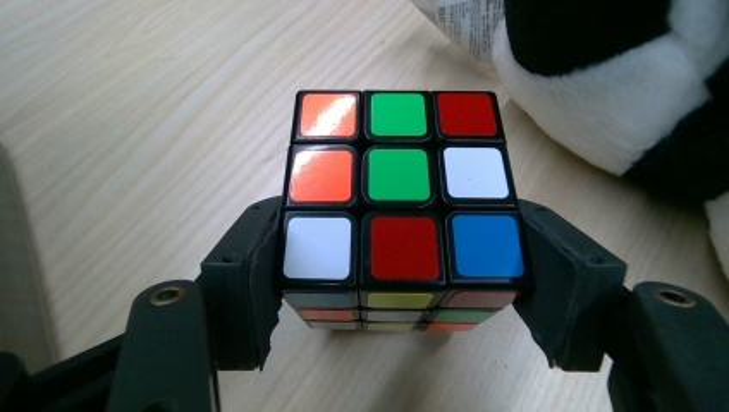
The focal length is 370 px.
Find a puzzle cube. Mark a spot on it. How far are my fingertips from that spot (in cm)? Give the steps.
Where the fingertips would meet: pixel (396, 231), depth ≈ 11.4 cm
Puzzle cube: pixel (403, 194), depth ≈ 8.5 cm
Forward = object depth − fingertip depth = 8.5 − 11.4 = -2.9 cm
Right of the fingertips ≈ -0.1 cm
Down from the fingertips ≈ -1.0 cm
Straight-line distance = √(forward² + right² + down²) = √((-2.9)² + (-0.1)² + (-1.0)²) = 3.1 cm
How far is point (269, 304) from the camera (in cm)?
7.7
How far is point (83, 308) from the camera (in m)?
0.149
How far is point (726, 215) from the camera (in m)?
0.119
